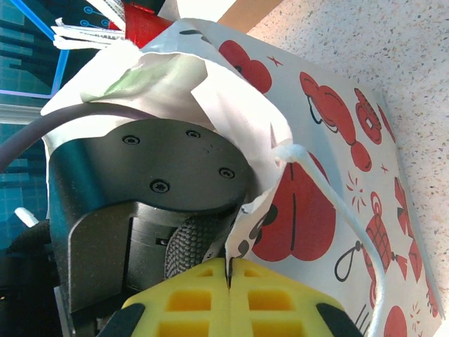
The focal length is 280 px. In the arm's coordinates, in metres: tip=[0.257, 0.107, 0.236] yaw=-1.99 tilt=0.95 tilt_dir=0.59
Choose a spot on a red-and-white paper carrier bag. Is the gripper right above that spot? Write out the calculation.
Red-and-white paper carrier bag: at (290, 109)
Where the gripper would land: (427, 207)
Offset right in the picture ≈ -0.030 m
Offset up in the picture ≈ 0.071 m
Picture right, in the arm's axes = (cos(yaw), sin(yaw)) = (cos(-1.99), sin(-1.99)) = (-0.407, -0.913)
Picture up, in the arm's axes = (-sin(yaw), cos(yaw)) = (0.913, -0.407)
Move = offset right · picture right + offset up · picture up = -0.030 · (-0.407, -0.913) + 0.071 · (0.913, -0.407) = (0.077, -0.002) m
New position = tip + move = (0.257, 0.107) + (0.077, -0.002) = (0.334, 0.105) m
Length of the move = √(0.077² + (-0.002)²) = 0.077 m
Lined up (within 0.02 m)? 0.077 ≥ 0.02, so no
